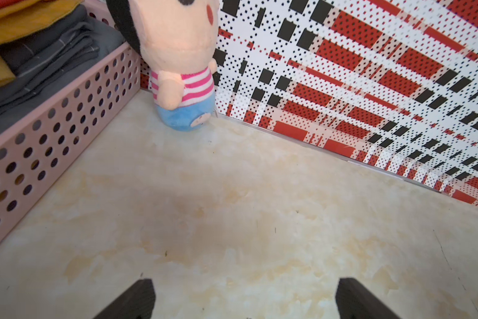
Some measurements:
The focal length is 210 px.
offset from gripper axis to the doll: left 2.7 inches / up 4.6 inches
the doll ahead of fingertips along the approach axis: 6.2 inches
